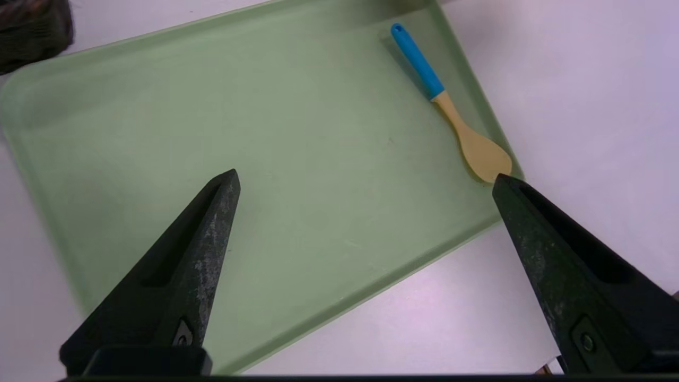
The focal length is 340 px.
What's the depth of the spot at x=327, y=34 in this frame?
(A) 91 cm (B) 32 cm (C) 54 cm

B

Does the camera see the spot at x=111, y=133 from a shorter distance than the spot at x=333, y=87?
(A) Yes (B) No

A

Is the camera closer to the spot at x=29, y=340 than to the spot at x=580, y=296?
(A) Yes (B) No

B

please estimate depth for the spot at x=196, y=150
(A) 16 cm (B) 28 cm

B

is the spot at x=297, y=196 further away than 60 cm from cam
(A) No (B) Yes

A

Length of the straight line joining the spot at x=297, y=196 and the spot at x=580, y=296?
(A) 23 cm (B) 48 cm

A

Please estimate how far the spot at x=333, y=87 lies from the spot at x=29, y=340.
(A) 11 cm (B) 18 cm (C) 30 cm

C

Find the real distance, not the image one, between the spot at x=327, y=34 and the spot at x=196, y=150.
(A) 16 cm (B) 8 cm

A

